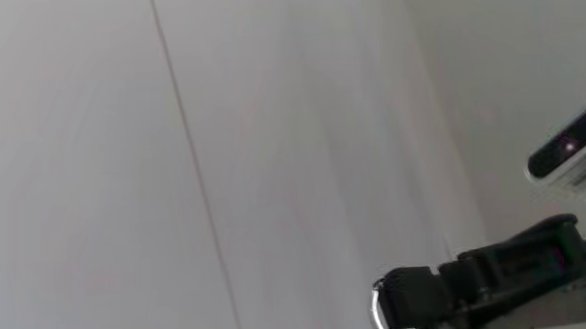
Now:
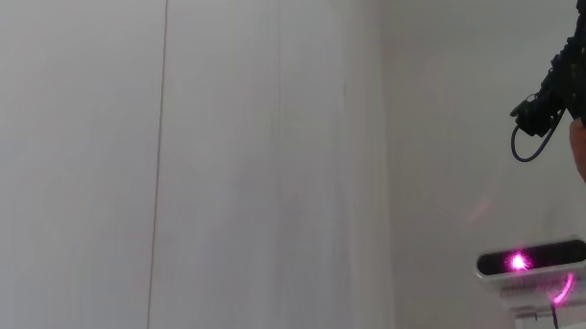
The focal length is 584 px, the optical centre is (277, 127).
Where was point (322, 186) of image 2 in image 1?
[368, 94]
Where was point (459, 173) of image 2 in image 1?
[508, 37]
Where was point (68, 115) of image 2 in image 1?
[64, 90]
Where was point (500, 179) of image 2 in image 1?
[555, 31]
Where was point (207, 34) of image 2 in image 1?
out of view
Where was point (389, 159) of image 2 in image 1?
[429, 47]
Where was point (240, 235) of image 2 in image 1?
[298, 168]
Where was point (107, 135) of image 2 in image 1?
[117, 101]
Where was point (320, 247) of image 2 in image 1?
[385, 157]
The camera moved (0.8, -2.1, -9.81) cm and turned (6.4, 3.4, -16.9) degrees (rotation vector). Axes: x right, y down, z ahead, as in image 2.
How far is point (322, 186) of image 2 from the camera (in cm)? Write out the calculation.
In image 1: (368, 94)
Lens distortion: small
Without the rotation = (368, 94) rotated by (-6.4, -3.4, 16.9) degrees = (329, 181)
Shift in x = 329 - 322 = 7 px, too small to triangulate
Estimated depth ≈ 122.2 cm
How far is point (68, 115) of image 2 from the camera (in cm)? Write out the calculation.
In image 1: (64, 90)
Lens distortion: small
Without the rotation = (64, 90) rotated by (-6.4, -3.4, 16.9) degrees = (37, 88)
Shift in x = 37 - 68 = -31 px
Pixels from centre = 37 - 277 = -240 px
Depth = (focal length × move right - pixels from centre × move ahead) / shift = (584 × 0.8 - (-240) × (-9.81)) / (-31) = (467.2 - 2354.4) / (-31) = -1887.2 / (-31) = 60.9 cm
